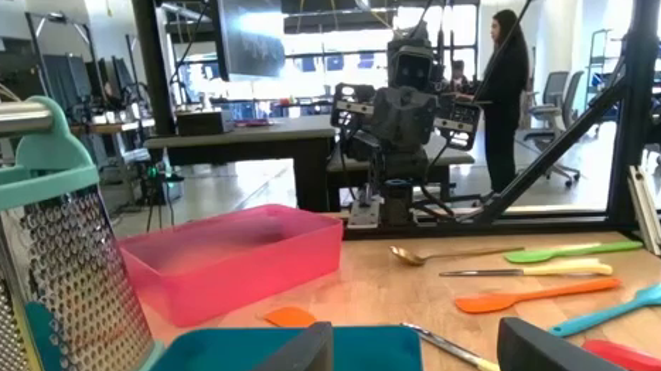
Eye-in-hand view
fingers to the grater at (19, 281) forward along the approach axis: 19.2 centimeters
the grater at (19, 281) left-right offset from the gripper axis: 25.3 centimeters to the left
